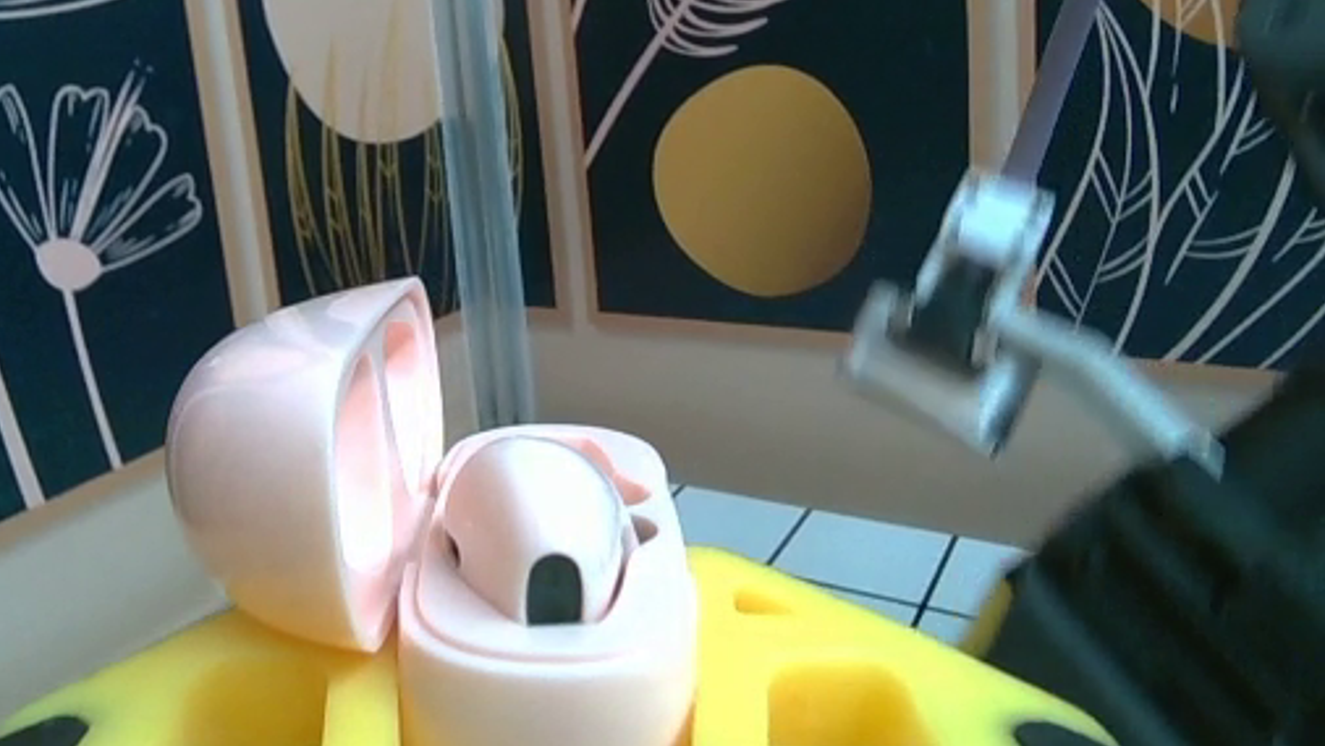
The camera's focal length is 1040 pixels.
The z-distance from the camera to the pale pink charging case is 6 centimetres.
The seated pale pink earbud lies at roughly 7 centimetres from the camera.
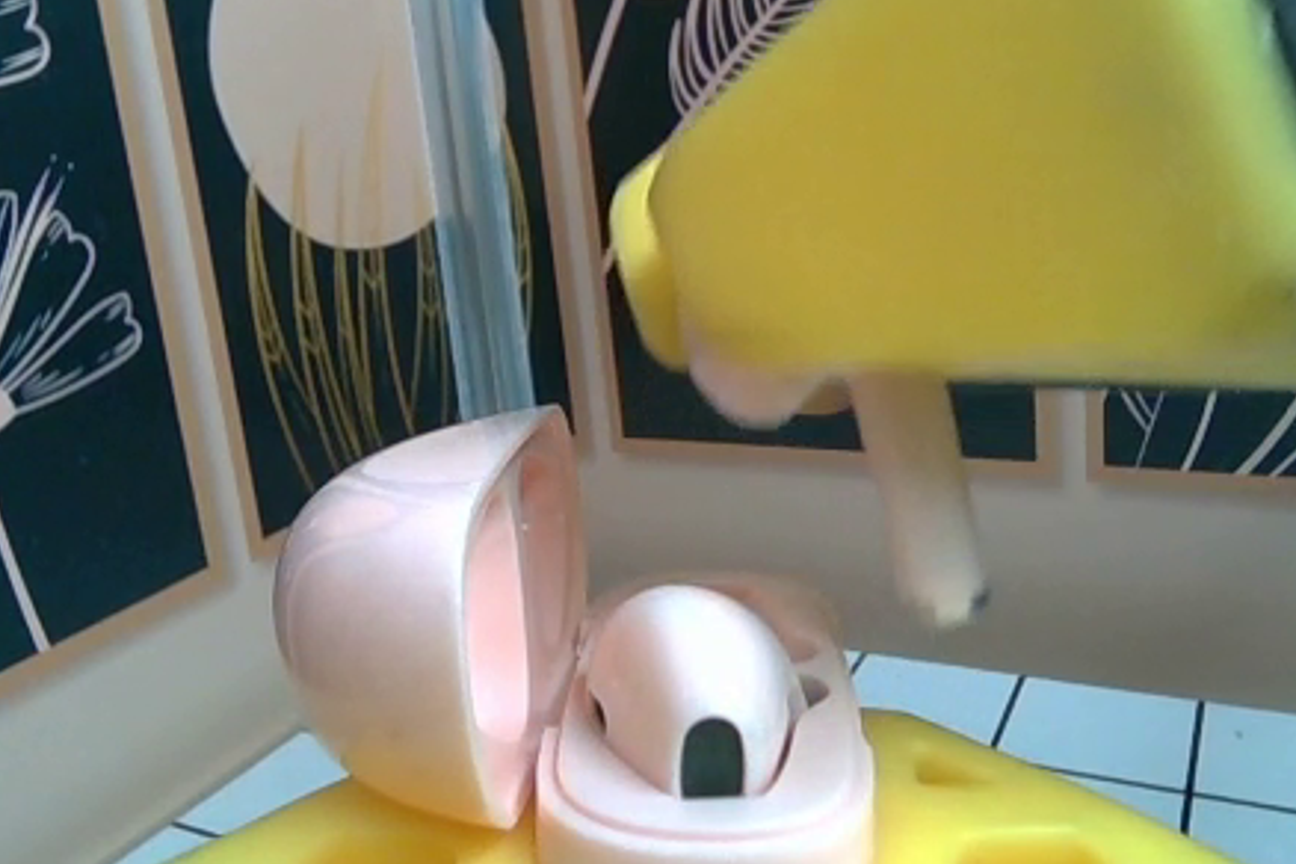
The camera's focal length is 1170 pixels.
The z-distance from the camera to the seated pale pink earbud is 7 centimetres.
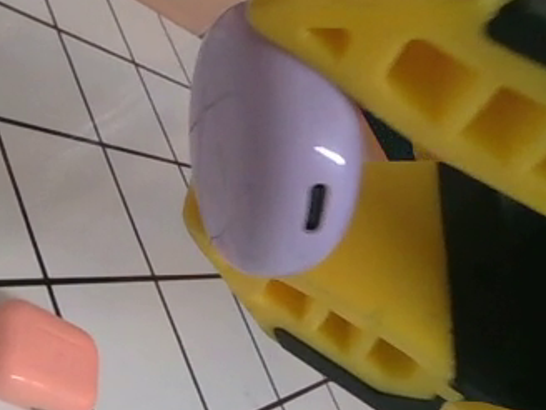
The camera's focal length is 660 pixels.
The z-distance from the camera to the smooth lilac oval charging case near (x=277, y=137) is 10 centimetres.
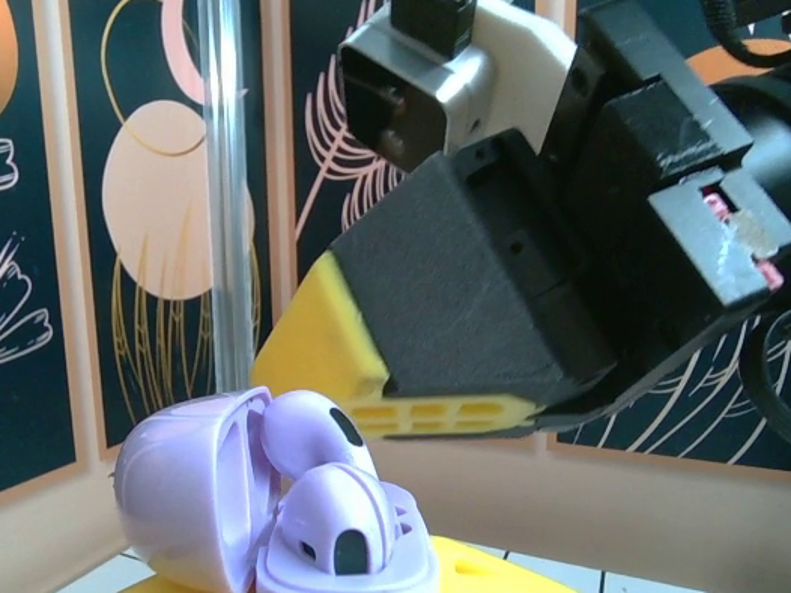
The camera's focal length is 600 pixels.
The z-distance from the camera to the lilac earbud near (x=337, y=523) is 6 centimetres.
